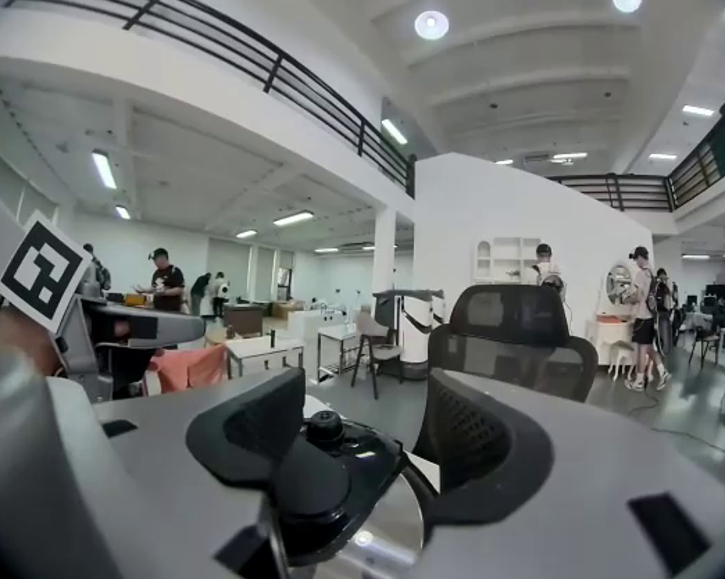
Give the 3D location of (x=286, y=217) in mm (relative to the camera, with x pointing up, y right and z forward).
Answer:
(1428, -1529, 3935)

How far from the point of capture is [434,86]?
3.75 m

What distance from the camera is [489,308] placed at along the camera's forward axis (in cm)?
60.6

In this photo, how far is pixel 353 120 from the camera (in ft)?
8.56

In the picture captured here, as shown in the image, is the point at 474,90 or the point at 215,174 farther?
the point at 474,90

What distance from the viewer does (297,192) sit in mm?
3335

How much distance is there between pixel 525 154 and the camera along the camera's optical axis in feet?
16.73

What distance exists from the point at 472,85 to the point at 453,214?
12.673ft

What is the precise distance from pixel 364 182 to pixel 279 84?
5.436 feet

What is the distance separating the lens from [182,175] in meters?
2.42

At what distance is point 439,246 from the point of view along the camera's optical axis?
11.402ft

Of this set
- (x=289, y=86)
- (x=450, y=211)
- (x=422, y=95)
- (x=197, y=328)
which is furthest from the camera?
(x=422, y=95)

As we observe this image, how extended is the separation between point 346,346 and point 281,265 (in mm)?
5165

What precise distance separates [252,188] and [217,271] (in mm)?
4013

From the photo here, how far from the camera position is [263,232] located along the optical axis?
5.76 m

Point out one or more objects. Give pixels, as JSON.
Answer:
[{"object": "black lid knob", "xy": [321, 432]}]

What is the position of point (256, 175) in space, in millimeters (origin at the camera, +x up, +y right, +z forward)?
(1667, -1602, 2678)

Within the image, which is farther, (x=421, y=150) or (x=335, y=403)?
(x=421, y=150)
